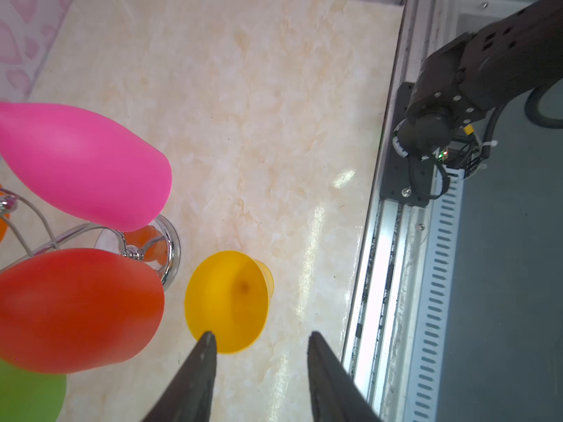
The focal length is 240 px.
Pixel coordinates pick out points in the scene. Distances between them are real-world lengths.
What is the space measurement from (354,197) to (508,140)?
0.255 meters

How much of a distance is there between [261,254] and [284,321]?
102mm

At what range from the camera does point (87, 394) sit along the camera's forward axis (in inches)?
13.47

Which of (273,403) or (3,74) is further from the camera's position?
(3,74)

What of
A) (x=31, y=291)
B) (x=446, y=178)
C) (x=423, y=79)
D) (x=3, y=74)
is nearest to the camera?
(x=31, y=291)

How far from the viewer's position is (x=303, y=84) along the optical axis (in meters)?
0.441

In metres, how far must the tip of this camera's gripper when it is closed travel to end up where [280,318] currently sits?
0.290

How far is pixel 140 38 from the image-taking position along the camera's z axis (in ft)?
1.533

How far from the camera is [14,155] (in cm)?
13.1

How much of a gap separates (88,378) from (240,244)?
1.019 feet

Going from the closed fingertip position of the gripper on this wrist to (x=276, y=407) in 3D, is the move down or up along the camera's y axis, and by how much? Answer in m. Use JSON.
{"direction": "down", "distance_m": 0.215}

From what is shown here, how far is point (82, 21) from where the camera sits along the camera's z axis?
0.479m

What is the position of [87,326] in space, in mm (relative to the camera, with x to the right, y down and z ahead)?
(-115, 64, 129)

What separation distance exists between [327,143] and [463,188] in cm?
22.1

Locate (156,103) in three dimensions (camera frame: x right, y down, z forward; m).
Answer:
(-0.244, -0.196, 0.438)

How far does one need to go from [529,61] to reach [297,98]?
29.3 cm

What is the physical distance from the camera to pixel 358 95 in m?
0.435

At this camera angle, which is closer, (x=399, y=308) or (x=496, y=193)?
(x=399, y=308)

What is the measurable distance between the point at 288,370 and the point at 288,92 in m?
0.433

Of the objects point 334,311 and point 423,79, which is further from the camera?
point 334,311

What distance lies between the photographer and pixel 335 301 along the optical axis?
370mm

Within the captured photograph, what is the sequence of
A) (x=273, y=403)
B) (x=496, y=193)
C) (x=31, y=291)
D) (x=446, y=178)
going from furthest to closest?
(x=496, y=193) → (x=446, y=178) → (x=273, y=403) → (x=31, y=291)

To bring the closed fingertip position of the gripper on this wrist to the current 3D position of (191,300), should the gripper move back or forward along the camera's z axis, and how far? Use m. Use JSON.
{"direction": "forward", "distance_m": 0.120}

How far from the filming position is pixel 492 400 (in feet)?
1.125

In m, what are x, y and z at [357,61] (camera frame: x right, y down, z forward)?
(0.137, -0.258, 0.448)

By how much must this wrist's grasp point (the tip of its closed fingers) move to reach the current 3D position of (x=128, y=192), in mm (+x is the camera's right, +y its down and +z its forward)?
(-117, -65, 89)

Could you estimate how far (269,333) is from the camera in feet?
1.182
